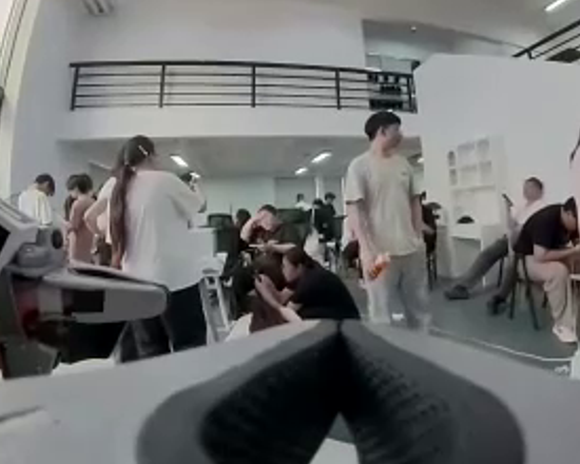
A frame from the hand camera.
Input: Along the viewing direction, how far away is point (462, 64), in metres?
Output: 4.065 metres
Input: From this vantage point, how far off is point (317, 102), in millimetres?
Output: 5531 millimetres
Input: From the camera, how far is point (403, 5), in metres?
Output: 5.418 metres
